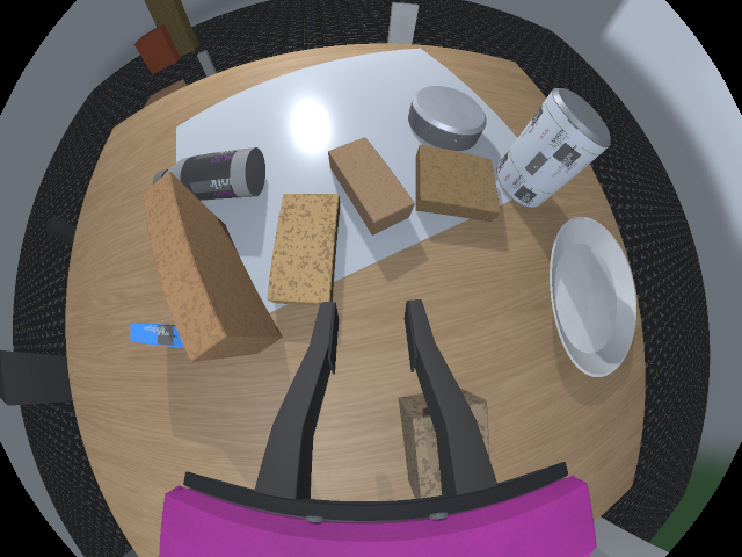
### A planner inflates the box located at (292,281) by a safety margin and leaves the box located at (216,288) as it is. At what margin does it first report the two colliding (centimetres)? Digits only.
0.8

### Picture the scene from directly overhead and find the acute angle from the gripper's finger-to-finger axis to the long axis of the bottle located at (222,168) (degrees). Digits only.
4

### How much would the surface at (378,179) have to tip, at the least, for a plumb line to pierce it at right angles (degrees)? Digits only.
0

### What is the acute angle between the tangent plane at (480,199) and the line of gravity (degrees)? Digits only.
90

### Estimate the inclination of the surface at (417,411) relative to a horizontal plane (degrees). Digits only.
90

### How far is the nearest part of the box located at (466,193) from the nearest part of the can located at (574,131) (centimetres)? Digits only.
1.5

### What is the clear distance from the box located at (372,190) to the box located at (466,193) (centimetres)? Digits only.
0.9

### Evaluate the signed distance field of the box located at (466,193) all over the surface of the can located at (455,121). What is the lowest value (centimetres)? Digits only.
1.5

